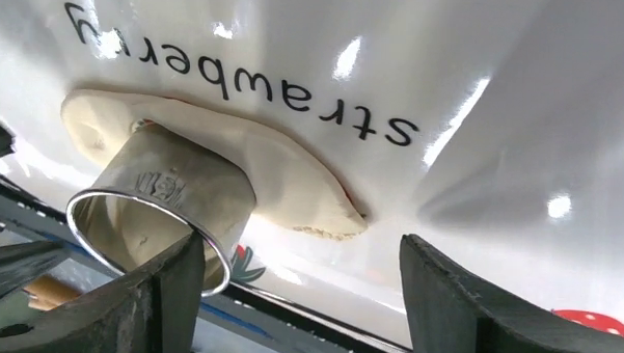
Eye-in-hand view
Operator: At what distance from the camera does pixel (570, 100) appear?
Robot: It's 0.093 meters away.
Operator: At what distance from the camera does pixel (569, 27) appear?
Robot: It's 0.080 meters away.
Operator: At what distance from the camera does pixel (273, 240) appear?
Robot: It's 0.222 meters away.
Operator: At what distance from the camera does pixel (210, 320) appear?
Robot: It's 0.457 meters away.
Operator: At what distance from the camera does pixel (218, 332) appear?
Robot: It's 0.514 meters away.
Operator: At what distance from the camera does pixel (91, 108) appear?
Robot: It's 0.170 meters away.
